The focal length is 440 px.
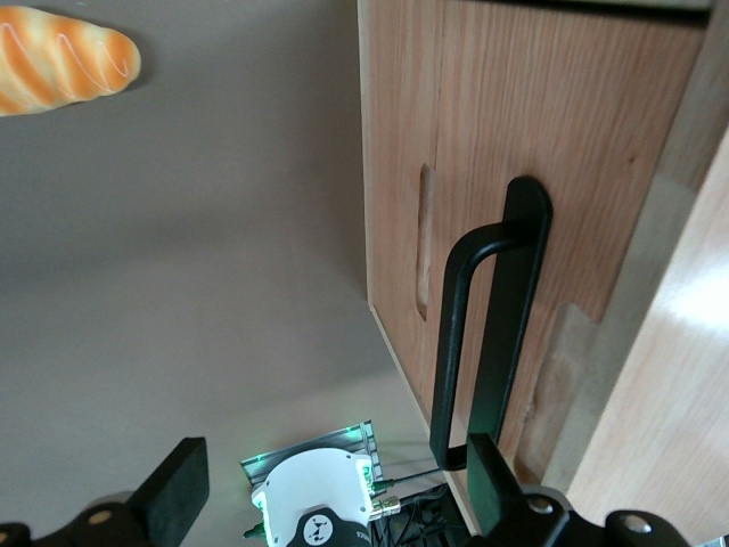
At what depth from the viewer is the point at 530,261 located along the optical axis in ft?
0.60

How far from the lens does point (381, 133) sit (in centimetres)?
36.5

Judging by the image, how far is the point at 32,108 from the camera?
312mm

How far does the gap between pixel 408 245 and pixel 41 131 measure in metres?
0.30

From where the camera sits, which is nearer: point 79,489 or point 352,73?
point 352,73

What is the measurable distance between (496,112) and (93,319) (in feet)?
1.42

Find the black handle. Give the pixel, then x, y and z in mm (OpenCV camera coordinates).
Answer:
[491,331], at (63, 26, 226)

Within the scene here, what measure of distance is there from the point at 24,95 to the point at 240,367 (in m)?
0.34

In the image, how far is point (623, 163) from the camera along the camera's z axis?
13.0 centimetres

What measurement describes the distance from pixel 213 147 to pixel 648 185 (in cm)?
35.0

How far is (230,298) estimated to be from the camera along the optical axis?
18.64 inches

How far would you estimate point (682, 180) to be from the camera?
11.0 cm

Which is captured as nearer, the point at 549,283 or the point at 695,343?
the point at 695,343

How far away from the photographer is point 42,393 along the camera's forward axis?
0.47 meters

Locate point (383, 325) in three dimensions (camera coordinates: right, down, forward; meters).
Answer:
(0.016, 0.049, 0.478)

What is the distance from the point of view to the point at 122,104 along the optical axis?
1.140 feet

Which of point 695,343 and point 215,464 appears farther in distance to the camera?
point 215,464

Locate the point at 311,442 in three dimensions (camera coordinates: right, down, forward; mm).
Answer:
(-83, 239, 650)
